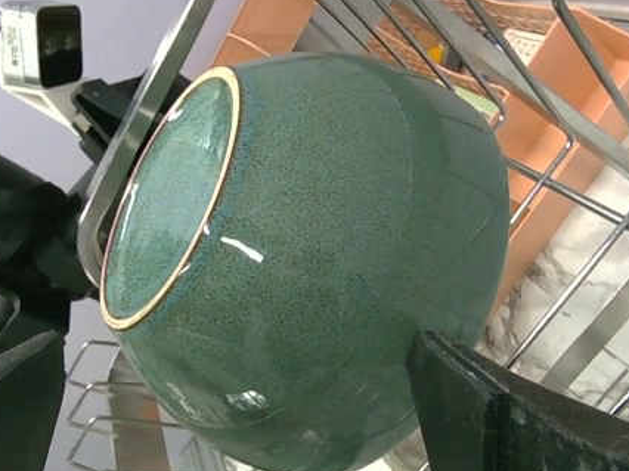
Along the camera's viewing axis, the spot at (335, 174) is 15.1cm out.
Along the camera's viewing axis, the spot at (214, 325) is 15.2cm out.
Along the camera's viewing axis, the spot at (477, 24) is 68.9cm out.
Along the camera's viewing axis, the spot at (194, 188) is 16.4cm out.
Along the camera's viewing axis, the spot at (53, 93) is 30.7cm out.
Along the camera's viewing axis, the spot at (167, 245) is 16.6cm out.
